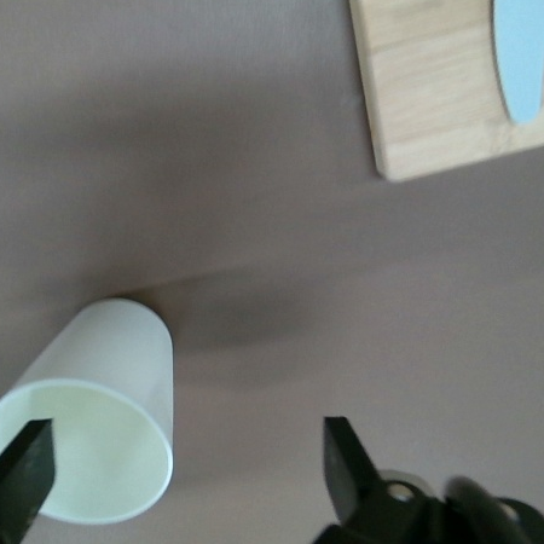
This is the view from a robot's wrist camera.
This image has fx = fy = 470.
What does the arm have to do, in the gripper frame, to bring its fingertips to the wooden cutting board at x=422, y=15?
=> 91 millimetres right, 151 millimetres up and 34 millimetres forward
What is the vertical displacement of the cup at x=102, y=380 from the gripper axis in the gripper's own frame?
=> 11 millimetres up
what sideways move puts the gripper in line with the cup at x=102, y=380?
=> 34 millimetres left
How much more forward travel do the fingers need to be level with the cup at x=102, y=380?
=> 15 millimetres
